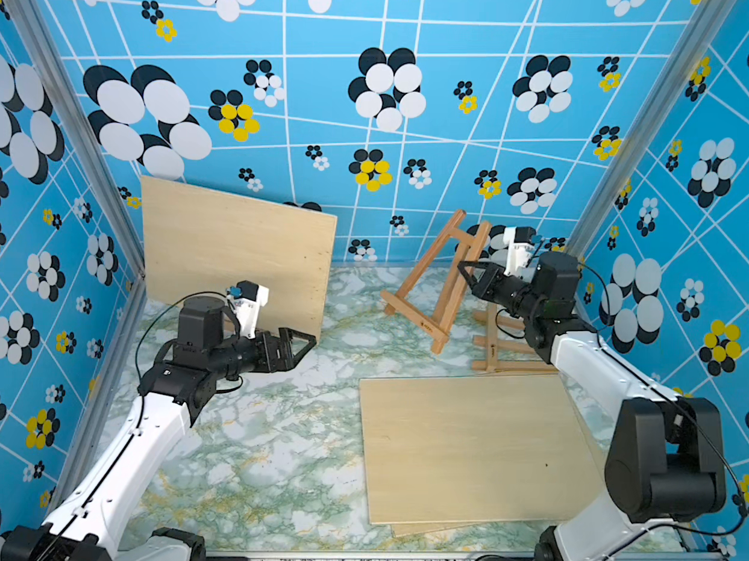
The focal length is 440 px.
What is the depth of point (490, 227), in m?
0.849
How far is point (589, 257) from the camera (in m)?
1.174
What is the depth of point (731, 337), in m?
0.767
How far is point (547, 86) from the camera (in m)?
0.900
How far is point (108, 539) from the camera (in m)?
0.419
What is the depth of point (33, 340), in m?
0.835
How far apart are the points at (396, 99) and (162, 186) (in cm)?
53.0
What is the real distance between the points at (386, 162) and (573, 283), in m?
0.522
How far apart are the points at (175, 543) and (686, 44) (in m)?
1.212
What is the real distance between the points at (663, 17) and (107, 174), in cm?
116.0
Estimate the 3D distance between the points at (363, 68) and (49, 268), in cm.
73.8
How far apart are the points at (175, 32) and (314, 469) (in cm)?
87.9
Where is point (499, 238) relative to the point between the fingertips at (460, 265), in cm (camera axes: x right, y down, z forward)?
4.8, -4.2, -7.3
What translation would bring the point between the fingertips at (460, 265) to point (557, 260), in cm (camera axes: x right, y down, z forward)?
9.8, 0.9, -18.0
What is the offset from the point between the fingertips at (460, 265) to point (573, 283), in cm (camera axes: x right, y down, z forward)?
11.3, 4.6, -20.0
